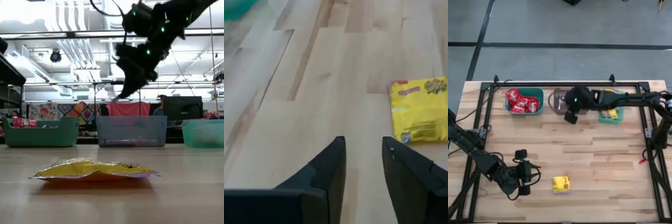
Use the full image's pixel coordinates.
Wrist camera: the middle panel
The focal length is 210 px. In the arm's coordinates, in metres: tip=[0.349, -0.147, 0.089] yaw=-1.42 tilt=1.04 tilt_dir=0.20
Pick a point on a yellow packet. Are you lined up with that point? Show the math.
Yellow packet: at (430, 112)
Going straight down, the gripper lands at: (366, 198)
Error right in the picture: about 0.065 m
Error up in the picture: about 0.071 m
Picture right, in the arm's axes = (cos(yaw), sin(yaw)) = (cos(-1.42), sin(-1.42)) = (0.150, -0.989)
Picture up, in the arm's axes = (-sin(yaw), cos(yaw)) = (0.989, 0.150)
Move = error right * picture right + error up * picture up = 0.065 * (0.150, -0.989) + 0.071 * (0.989, 0.150) = (0.080, -0.054) m
Target = tip + move = (0.349, -0.147) + (0.080, -0.054) = (0.429, -0.201) m
Length of the move = sqrt(0.080^2 + (-0.054)^2) = 0.097 m
Lined up (within 0.02 m)? 0.097 >= 0.02, so no
